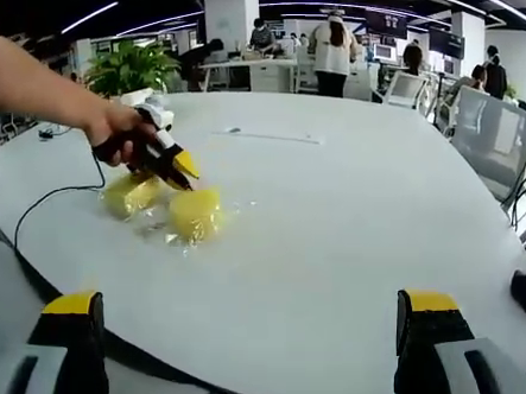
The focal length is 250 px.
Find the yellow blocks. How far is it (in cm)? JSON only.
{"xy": [194, 213], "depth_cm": 34.0}
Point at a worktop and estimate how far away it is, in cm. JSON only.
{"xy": [344, 226], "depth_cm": 34.3}
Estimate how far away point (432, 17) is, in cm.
415.7
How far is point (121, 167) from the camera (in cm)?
55.1
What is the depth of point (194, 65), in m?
3.66
